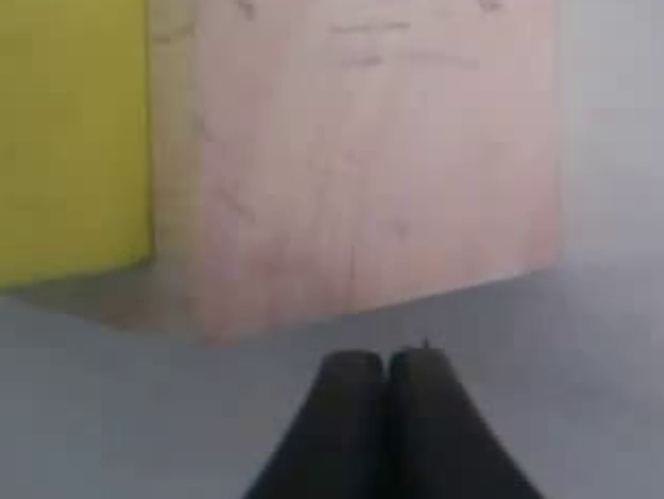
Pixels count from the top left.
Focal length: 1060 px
What depth does the camera see point x=568, y=416 at, in cm? Digits only.
19.2
Which is the far one, point x=157, y=207 or point x=452, y=317?
point x=452, y=317
Please tell me the depth of point x=630, y=205 as seen from the camera. Report lengths in cm. Digits only.
17.7
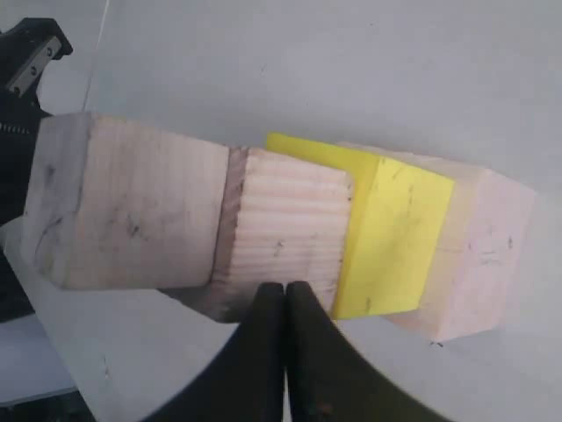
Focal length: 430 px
What depth does the camera see point x=188, y=33 at, in cm? Digits only.
53.0
Which is the far one, point x=232, y=243 or point x=452, y=301?
point x=452, y=301
Please tell me the depth of point x=288, y=193 as seen from the camera. Report lengths in cm. Digits only.
12.9
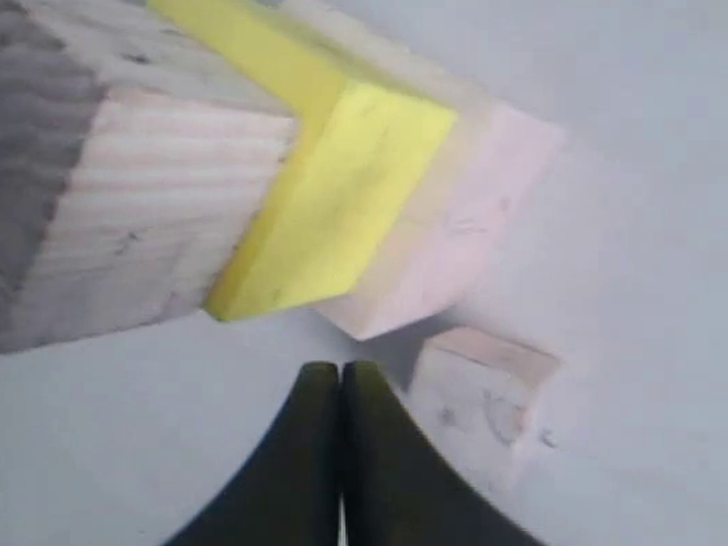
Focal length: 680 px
What depth does the camera see point x=536, y=431 at, in cm? Digits only.
24.0
Which is the far one, point x=419, y=143 or point x=721, y=244?
point x=721, y=244
Please tell me the depth of point x=725, y=171 as seen from the camera. Report lengths in cm. Digits only.
22.2
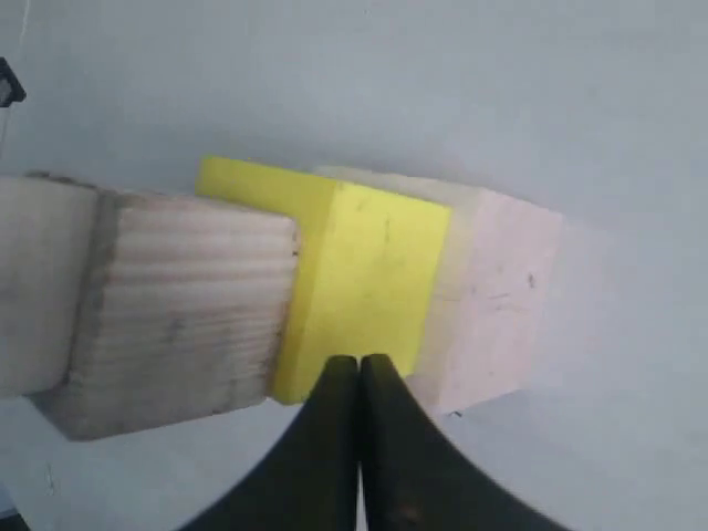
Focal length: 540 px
What depth does the camera see point x=125, y=329 at, in cm? Digits only.
10.9
Which is the far one, point x=207, y=189 or point x=444, y=92?
point x=444, y=92
Please tell me the depth of point x=194, y=65 as seen from the camera. Report lengths in cm. Digits only.
43.6
